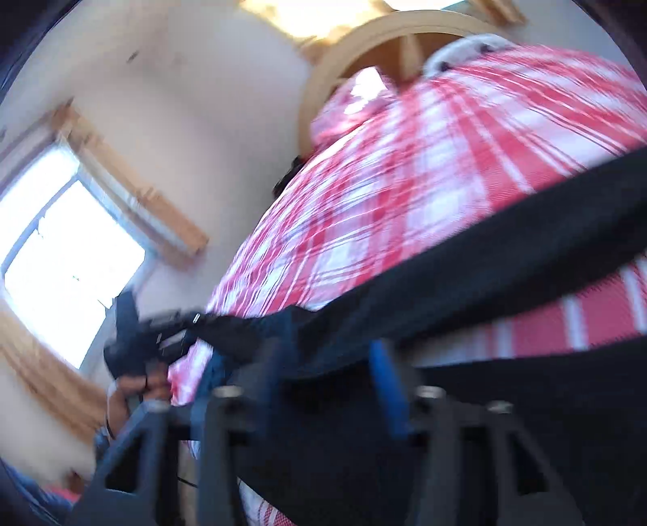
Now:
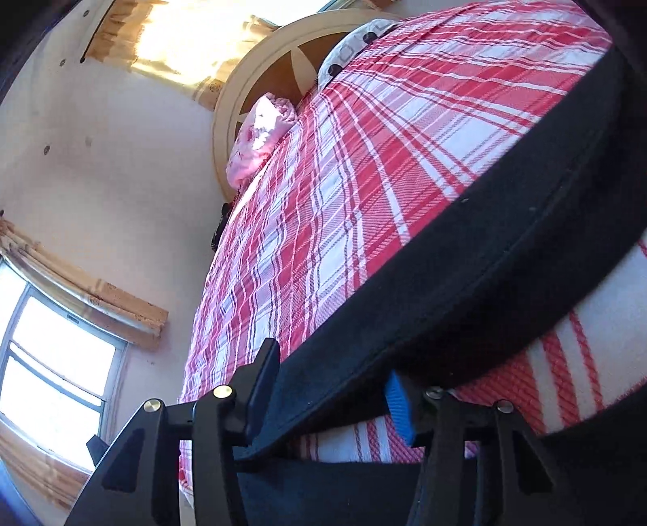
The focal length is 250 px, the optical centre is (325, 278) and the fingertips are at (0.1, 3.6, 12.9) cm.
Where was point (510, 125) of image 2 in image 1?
[609, 148]
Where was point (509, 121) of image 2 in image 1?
[609, 146]
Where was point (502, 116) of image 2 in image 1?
[604, 142]
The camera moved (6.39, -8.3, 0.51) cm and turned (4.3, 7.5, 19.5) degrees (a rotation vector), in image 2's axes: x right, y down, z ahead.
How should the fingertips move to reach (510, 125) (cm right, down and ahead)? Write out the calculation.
Same point in image 1: (609, 148)
Lens distortion: too large to triangulate
Depth by eye ≈ 13.7 cm
Right of the camera ≈ 15.7 cm
Down from the camera ≈ -13.0 cm
From the fingertips = (right, down, depth) − fingertips = (15.7, -13.0, 13.7) − (0.1, 3.6, 12.9) = (15.6, -16.6, 0.8) cm
Between the fingers? no
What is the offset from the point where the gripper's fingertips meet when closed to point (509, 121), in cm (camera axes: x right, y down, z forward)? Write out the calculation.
Same point in image 1: (609, 146)
Lens distortion: too large to triangulate
Depth by eye ≈ 13.8 cm
Right of the camera ≈ 15.9 cm
Down from the camera ≈ -13.6 cm
From the fingertips = (right, down, depth) − fingertips = (15.9, -13.6, 13.8) − (0.1, 3.6, 12.9) = (15.8, -17.2, 0.9) cm
Between the fingers? no
